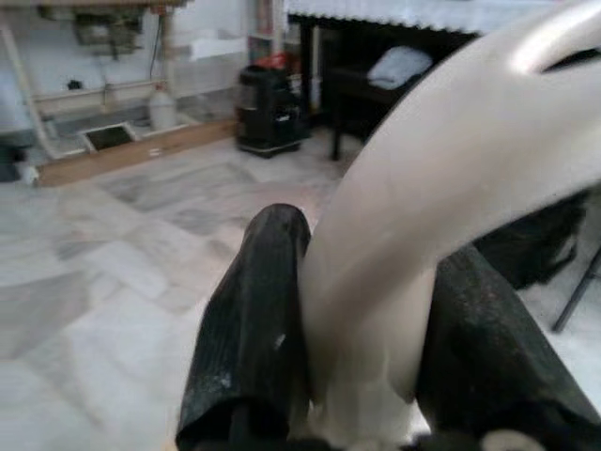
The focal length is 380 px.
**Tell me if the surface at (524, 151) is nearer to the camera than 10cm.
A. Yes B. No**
A.

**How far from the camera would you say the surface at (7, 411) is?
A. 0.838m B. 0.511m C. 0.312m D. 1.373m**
A.

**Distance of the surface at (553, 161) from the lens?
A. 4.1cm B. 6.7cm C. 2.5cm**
B.

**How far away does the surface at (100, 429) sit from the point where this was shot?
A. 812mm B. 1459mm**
A.

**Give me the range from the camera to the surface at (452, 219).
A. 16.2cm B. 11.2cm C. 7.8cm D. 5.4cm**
C.

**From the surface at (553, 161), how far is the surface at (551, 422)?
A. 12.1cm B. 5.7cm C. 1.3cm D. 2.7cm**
B.

